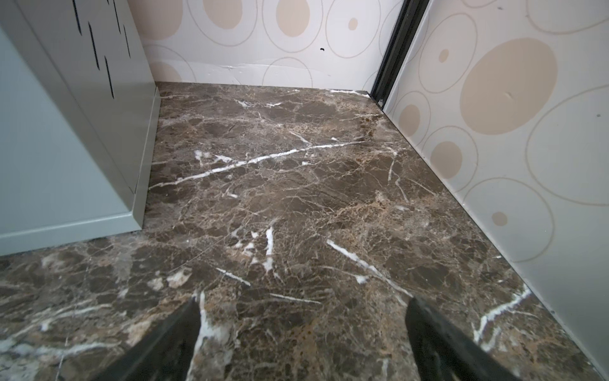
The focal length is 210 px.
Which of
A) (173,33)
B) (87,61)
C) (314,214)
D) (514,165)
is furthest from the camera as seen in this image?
(173,33)

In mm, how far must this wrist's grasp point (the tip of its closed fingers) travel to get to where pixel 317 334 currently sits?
74

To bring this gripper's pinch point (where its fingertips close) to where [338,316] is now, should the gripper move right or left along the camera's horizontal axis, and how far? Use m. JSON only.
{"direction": "right", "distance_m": 0.027}

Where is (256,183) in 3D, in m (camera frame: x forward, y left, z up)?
(0.232, 0.052, 0.005)

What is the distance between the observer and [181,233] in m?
0.183

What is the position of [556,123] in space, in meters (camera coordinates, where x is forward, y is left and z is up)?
(0.228, -0.271, 0.065)

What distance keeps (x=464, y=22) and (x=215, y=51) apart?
0.393 meters

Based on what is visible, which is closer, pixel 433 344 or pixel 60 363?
pixel 433 344

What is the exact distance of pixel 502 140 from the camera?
0.276 meters

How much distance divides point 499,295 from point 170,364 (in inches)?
9.95

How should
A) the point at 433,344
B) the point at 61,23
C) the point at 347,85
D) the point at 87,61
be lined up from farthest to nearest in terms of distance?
the point at 347,85, the point at 87,61, the point at 61,23, the point at 433,344

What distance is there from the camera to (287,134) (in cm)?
30.0

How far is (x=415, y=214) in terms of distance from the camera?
238 mm

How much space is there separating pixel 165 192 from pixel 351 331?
0.658ft

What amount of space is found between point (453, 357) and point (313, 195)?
17.7 cm

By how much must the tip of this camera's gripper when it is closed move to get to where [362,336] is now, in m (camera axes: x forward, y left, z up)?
(0.060, -0.043, -0.050)

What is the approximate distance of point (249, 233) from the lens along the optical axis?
19.3cm

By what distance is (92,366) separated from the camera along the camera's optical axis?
0.123 m

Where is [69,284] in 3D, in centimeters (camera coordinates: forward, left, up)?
(14.7, 16.3, -6.3)

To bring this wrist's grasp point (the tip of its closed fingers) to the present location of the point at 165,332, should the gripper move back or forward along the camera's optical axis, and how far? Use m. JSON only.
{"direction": "back", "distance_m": 0.021}

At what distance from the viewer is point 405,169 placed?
289 millimetres

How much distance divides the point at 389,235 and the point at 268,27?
366 millimetres

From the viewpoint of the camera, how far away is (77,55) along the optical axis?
122 mm

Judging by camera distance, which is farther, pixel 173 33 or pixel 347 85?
pixel 347 85

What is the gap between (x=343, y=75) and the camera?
44.8 cm

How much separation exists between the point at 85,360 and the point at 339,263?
17.5cm

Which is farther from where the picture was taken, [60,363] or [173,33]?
[173,33]
